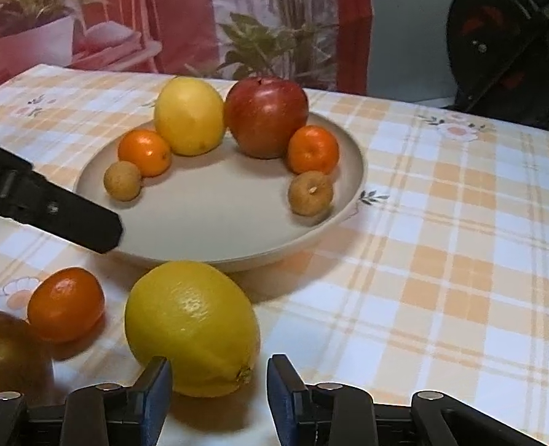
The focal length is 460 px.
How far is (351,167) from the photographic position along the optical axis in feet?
0.988

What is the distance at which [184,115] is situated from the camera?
0.323 m

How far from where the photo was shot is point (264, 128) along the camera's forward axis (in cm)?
30.9

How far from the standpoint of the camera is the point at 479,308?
0.226 m

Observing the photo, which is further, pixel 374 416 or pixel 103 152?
pixel 103 152

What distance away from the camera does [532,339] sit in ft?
0.678

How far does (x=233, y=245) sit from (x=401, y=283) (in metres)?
0.099

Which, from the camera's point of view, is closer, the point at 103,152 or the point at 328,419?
the point at 328,419

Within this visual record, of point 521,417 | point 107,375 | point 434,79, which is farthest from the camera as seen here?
point 434,79

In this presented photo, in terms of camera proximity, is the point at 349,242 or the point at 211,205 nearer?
the point at 349,242

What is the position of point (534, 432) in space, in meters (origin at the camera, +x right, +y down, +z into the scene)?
(0.121, 0.090, 0.167)

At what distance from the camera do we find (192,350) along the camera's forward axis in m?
0.143

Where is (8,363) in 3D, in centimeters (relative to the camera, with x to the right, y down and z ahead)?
(-10.4, 5.5, 15.3)

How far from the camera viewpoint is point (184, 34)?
795 millimetres

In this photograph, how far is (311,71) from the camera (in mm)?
972

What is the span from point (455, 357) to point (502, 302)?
5.0 centimetres

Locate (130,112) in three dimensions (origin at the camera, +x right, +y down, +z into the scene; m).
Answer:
(-0.144, -0.114, 0.443)

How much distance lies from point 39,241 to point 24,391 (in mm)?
162

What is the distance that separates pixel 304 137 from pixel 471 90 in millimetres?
1214

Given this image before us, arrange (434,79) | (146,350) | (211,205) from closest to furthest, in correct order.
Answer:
(146,350) < (211,205) < (434,79)

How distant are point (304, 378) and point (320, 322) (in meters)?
0.034

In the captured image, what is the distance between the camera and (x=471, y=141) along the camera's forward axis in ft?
1.202

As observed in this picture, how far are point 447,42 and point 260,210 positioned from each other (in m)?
1.319
